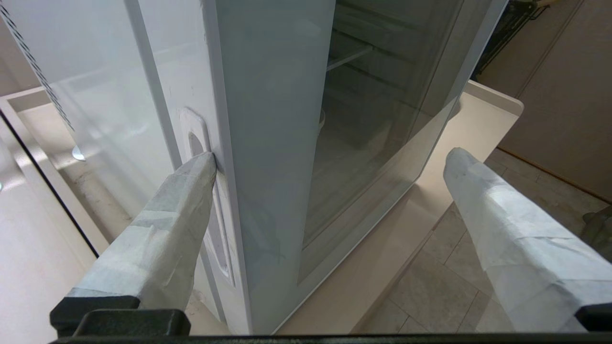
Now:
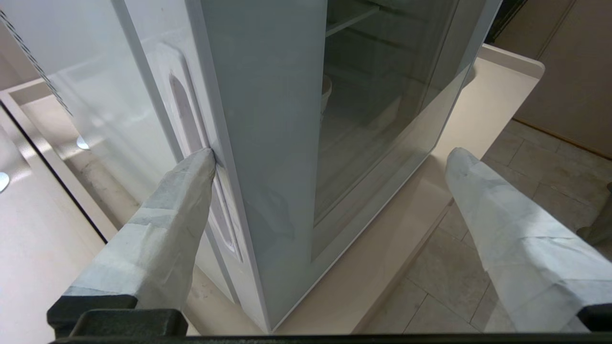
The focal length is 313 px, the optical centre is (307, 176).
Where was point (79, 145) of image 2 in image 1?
[75, 156]
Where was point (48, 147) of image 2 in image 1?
[43, 156]
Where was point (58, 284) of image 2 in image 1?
[46, 296]
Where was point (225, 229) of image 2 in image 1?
[224, 254]
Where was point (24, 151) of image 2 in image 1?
[19, 159]
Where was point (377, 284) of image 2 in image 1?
[360, 307]
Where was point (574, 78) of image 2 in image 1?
[553, 113]
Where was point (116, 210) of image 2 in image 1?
[108, 223]
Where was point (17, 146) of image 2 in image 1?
[12, 154]
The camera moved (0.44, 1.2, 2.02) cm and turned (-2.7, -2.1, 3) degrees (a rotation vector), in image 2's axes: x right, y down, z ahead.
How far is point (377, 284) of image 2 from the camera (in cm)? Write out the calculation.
In image 1: (360, 307)
Lens distortion: small
Corrected for the turn = (360, 307) rotated by (2.7, 2.1, -3) degrees = (377, 288)
Parallax in y = 288 - 284 = 4 px, too small to triangulate
Depth by eye ≈ 37.9 cm
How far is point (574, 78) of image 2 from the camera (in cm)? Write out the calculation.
In image 1: (553, 113)
Lens distortion: small
Corrected for the turn = (553, 113) rotated by (2.7, 2.1, -3) degrees = (571, 82)
Parallax in y = 82 - 78 = 4 px, too small to triangulate
Depth by eye ≈ 166.5 cm
